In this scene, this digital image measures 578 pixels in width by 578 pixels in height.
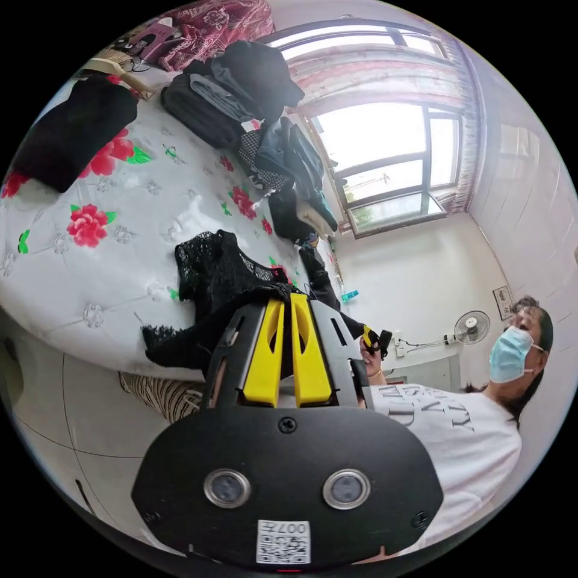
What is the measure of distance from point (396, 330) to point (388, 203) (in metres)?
2.035

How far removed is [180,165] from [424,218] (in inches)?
112.34

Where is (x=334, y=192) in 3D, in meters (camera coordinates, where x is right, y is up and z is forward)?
(0.600, 1.414, 2.083)

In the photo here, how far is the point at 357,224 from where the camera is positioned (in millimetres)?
2509

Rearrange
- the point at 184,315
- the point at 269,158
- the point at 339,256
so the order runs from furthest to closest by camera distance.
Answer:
the point at 339,256
the point at 269,158
the point at 184,315

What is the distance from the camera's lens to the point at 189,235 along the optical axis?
0.362m

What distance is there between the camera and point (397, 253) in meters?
2.340

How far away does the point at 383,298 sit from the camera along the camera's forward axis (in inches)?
89.47

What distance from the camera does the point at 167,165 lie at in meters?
0.296

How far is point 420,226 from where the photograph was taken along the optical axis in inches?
88.11

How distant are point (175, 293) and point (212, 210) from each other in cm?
29.7

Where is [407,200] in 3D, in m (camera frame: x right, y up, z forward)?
(1.966, 1.575, 2.200)

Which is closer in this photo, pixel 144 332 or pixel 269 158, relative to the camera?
pixel 144 332

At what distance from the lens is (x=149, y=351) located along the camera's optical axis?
0.208 m

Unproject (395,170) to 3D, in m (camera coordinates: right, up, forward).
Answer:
(1.602, 1.884, 1.892)

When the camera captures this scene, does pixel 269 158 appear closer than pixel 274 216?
Yes

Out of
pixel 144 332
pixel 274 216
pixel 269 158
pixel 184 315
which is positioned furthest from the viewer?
pixel 274 216

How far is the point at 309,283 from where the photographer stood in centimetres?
112.6

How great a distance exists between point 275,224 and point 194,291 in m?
0.645

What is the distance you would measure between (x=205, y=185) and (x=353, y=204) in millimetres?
2711

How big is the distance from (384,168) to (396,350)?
8.617 feet

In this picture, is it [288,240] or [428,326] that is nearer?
[288,240]

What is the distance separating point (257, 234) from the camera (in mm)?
678
